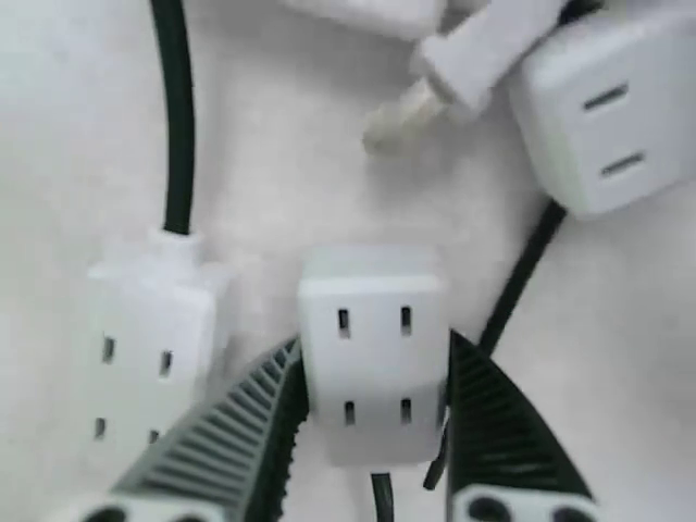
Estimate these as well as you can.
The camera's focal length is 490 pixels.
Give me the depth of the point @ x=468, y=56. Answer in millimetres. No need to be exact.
The z-distance from the camera to the point @ x=468, y=56 is 92mm.
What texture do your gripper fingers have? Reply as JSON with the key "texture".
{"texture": "ridged"}
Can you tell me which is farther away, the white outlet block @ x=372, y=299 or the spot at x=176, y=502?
Of the white outlet block @ x=372, y=299 and the spot at x=176, y=502, the more remote from the camera is the white outlet block @ x=372, y=299.
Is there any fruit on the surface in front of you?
No, there is no fruit in view.
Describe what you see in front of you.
My two dark, ridged gripper fingers are on either side of a white electrical outlet block. More white outlet pieces and black cords lie around it on a pale surface. The view is somewhat blurry and washed out.
